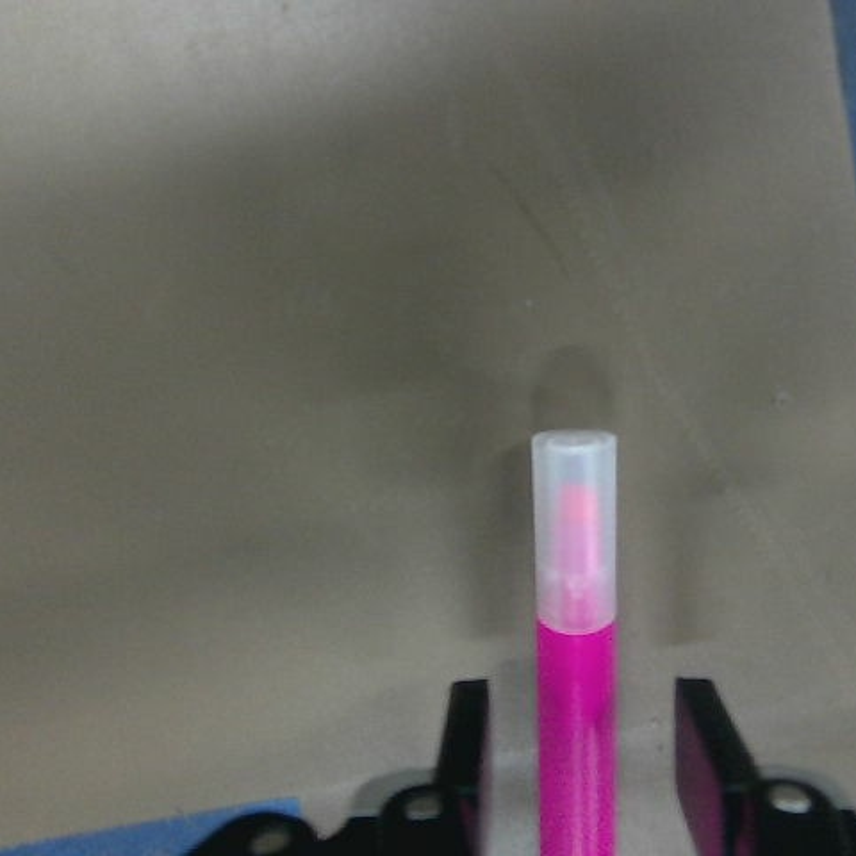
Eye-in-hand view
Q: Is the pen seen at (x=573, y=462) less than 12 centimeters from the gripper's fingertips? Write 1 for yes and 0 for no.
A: 1
